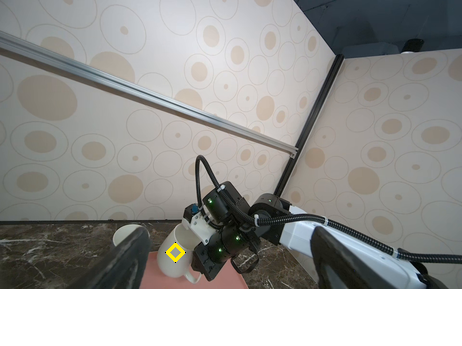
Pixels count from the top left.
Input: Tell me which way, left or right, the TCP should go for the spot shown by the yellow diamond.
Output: left
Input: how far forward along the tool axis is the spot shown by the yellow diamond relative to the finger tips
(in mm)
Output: roughly 180mm
